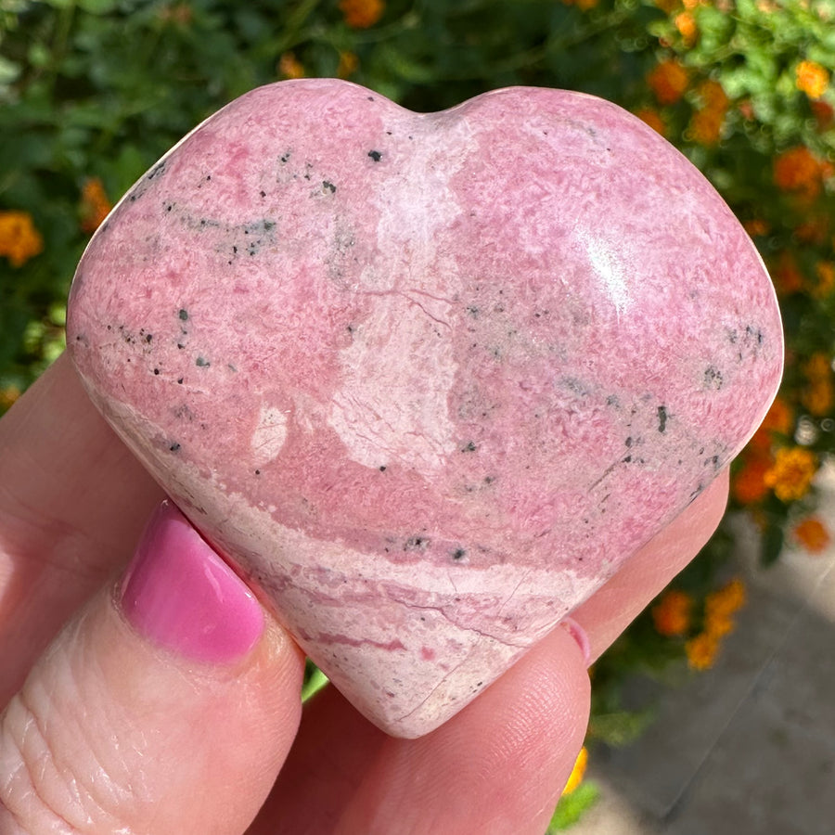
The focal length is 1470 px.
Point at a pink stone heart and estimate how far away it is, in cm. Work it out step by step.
Position in the image: (424, 364)
Edge pixels: (68, 336), (775, 386)
Apparent size = sqrt((775 - 68)^2 + (386 - 336)^2) = 709 px
Real size: about 6.1 cm
Distance = focal length * real size / apparent size = 1470 * 6.1 / 709 = 12.6 cm
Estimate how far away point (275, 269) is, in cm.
12.5
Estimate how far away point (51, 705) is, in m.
0.13
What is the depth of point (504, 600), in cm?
13.0
